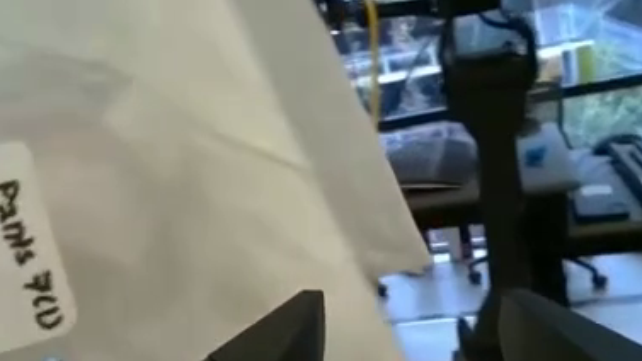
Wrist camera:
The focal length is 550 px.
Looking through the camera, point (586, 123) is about 310cm away.
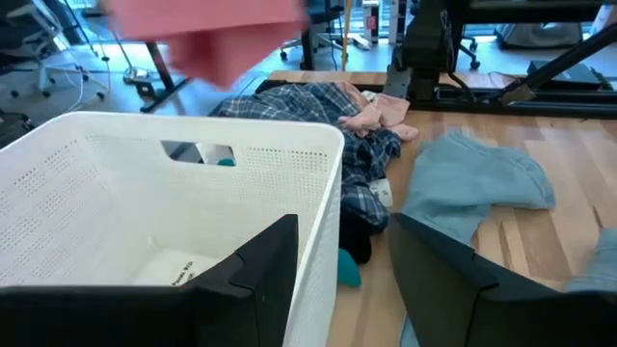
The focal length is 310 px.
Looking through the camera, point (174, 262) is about 42cm away.
